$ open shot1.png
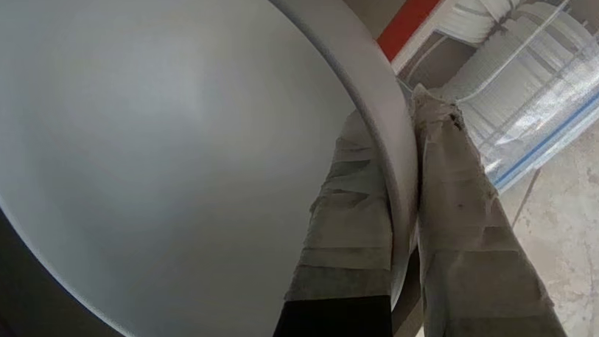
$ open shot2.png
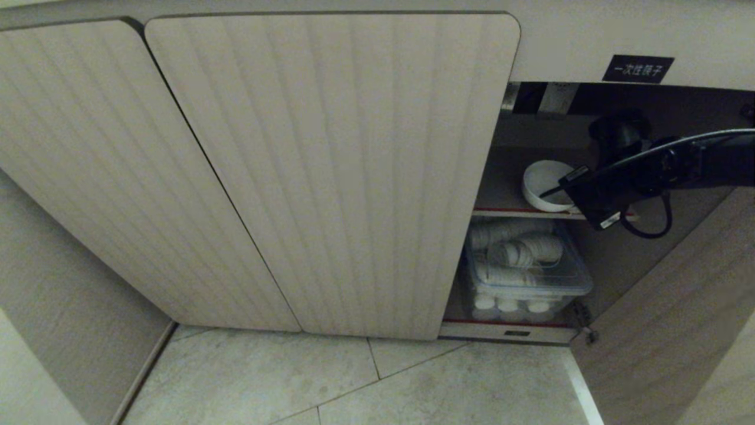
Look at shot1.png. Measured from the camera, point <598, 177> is twenty-three inches away.
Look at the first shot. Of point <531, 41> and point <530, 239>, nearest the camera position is point <531, 41>.
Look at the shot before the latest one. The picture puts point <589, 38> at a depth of twelve inches.
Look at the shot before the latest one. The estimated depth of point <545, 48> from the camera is twelve inches.
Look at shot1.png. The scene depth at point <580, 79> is twelve inches.
